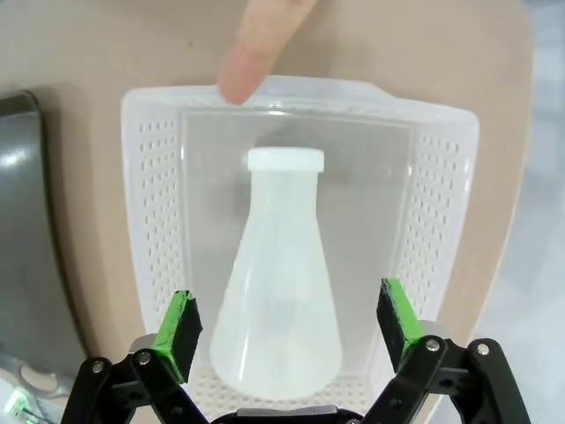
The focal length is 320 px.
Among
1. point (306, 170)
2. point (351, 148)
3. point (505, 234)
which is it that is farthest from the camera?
point (505, 234)

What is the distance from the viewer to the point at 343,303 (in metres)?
0.289

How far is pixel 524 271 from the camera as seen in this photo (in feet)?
2.880

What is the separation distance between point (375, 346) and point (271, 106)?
0.826ft

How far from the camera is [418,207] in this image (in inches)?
9.39

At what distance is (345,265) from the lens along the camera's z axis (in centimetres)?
27.6

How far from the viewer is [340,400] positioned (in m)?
0.294

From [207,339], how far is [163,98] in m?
0.237

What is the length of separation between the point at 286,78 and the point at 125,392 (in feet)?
0.523

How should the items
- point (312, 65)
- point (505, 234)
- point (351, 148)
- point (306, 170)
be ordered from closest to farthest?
1. point (306, 170)
2. point (312, 65)
3. point (351, 148)
4. point (505, 234)

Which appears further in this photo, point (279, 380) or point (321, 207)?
point (321, 207)

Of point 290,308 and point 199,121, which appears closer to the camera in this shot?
point 290,308

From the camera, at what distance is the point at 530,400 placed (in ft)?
2.451

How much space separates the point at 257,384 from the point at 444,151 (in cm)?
21.0

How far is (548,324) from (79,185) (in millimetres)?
1259

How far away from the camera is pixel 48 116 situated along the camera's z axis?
0.768 feet

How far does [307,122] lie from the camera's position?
237 mm

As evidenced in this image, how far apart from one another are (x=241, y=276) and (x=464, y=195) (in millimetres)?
156

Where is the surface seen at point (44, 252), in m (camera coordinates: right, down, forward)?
(-0.258, 0.035, 0.276)

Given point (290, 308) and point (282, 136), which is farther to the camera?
point (282, 136)

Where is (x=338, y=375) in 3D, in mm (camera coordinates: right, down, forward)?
(61, 171, 319)

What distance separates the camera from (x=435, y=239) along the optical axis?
0.208 metres

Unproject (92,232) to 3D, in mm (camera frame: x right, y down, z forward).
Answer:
(-184, 13, 271)
